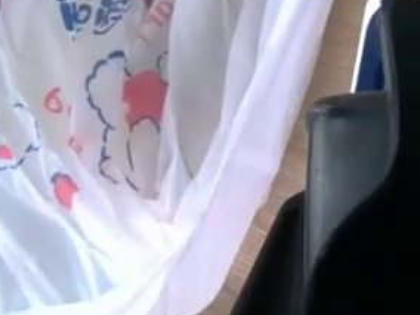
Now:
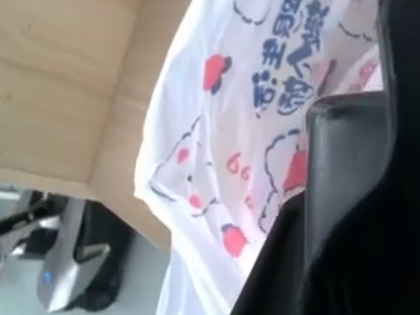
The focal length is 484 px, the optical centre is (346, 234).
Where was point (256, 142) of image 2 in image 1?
[73, 72]
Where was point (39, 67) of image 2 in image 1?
out of view
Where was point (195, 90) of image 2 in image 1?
out of view
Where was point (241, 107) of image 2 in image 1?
[47, 31]
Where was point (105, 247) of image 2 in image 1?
hidden
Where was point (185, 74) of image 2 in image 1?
out of view
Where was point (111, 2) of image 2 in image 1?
out of view
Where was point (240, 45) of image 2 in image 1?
out of view
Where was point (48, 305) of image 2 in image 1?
hidden
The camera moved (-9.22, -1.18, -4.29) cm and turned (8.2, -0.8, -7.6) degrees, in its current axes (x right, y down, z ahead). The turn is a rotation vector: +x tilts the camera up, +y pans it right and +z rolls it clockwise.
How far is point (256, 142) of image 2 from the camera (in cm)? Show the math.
Match in image 1: (73, 72)
Lens distortion: small
With the camera's turn undone = (73, 72) rotated by (-8.2, 0.8, 7.6) degrees = (111, 115)
Parallax in x = 111 − 256 = -145 px
Pixels from centre = 111 − 346 = -235 px
Depth = (focal length × move right − pixels from centre × move ahead) ÷ parallax = (484 × (-9.22) − (-235) × (-4.29)) ÷ (-145) = (-4462.48 − 1008.15) ÷ (-145) = -5470.63 ÷ (-145) = 37.7 cm
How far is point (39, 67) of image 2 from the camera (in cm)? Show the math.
Match in image 1: out of view, so can't triangulate
Depth by eye ≈ 54.7 cm
